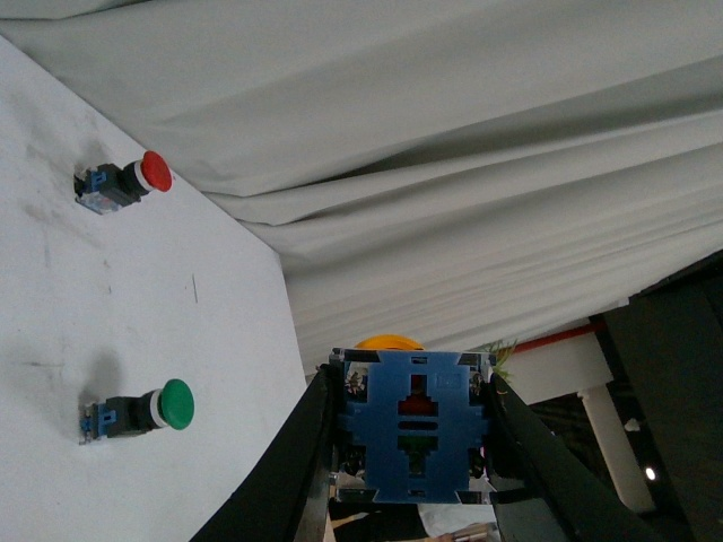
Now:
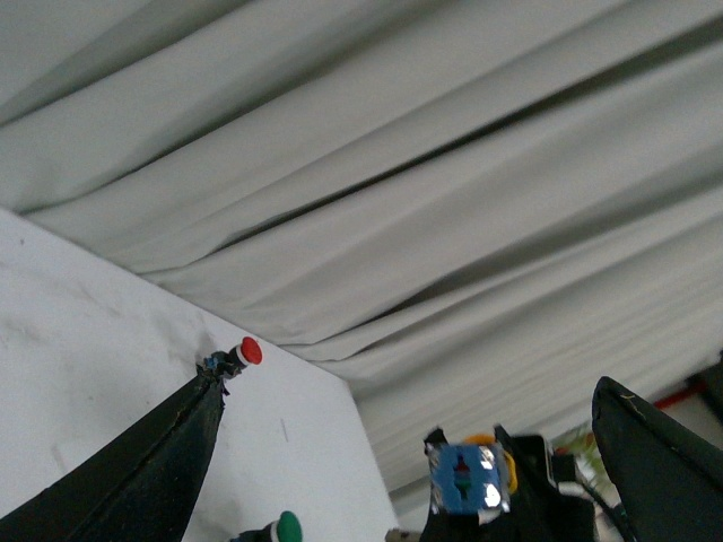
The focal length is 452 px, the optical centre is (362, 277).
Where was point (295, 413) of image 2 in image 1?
[211, 273]
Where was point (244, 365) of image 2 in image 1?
[145, 190]
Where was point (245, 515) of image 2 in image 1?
[124, 378]
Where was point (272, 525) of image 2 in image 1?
[154, 393]
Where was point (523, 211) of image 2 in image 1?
[538, 70]
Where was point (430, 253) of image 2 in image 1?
[412, 101]
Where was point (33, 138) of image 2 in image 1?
out of view
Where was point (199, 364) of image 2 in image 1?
[79, 176]
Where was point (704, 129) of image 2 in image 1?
out of view
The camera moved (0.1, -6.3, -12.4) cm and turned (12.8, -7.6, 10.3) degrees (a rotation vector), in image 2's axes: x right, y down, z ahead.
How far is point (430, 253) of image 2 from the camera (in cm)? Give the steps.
Match in image 1: (412, 101)
Lens distortion: small
Without the rotation = (412, 101) rotated by (-12.8, 7.6, -10.3) degrees = (446, 196)
Shift in y = 196 - 253 = -57 px
Pixels from centre = 196 - 277 = -81 px
Depth = (focal length * move down - pixels from centre * move ahead) / shift = (452 * (-6.3) - (-81) * (-12.4)) / (-57) = (-2847.6 - 1004.4) / (-57) = -3852 / (-57) = 67.6 cm
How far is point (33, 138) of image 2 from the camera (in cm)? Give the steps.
Match in image 1: out of view, so can't triangulate
Depth by eye ≈ 34.7 cm
